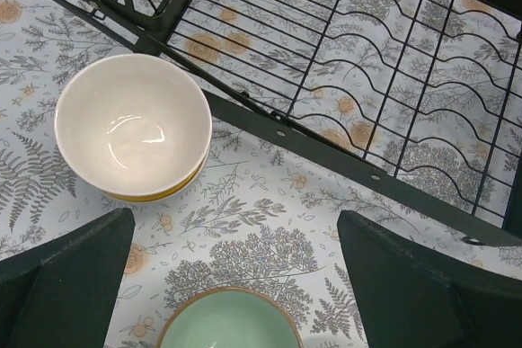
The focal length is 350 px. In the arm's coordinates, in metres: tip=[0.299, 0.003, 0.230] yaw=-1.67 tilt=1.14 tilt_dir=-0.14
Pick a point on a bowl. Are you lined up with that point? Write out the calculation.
Bowl: at (230, 337)
Spot straight below the gripper: (215, 246)
Offset right in the picture ~ 0.014 m
Offset up in the picture ~ -0.081 m
Picture right, in the arm's axes = (cos(yaw), sin(yaw)) = (cos(-1.67), sin(-1.67)) = (-0.099, -0.995)
Picture up, in the arm's axes = (-sin(yaw), cos(yaw)) = (0.995, -0.099)
Move = offset right * picture right + offset up * picture up = 0.014 * (-0.099, -0.995) + (-0.081) * (0.995, -0.099) = (-0.082, -0.006) m
Target = tip + move = (0.299, 0.003) + (-0.082, -0.006) = (0.217, -0.003) m
Length of the move = sqrt((-0.082)**2 + (-0.006)**2) = 0.082 m
Lined up (within 0.02 m)? 0.082 >= 0.02, so no
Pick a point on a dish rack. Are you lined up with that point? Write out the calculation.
Dish rack: at (308, 8)
Spot straight below the gripper: (215, 246)
Offset right in the picture ~ 0.104 m
Offset up in the picture ~ 0.282 m
Picture right, in the arm's axes = (cos(yaw), sin(yaw)) = (cos(-1.67), sin(-1.67)) = (-0.099, -0.995)
Picture up, in the arm's axes = (-sin(yaw), cos(yaw)) = (0.995, -0.099)
Move = offset right * picture right + offset up * picture up = 0.104 * (-0.099, -0.995) + 0.282 * (0.995, -0.099) = (0.270, -0.131) m
Target = tip + move = (0.299, 0.003) + (0.270, -0.131) = (0.569, -0.128) m
Length of the move = sqrt(0.270**2 + (-0.131)**2) = 0.300 m
Lined up (within 0.02 m)? 0.300 >= 0.02, so no
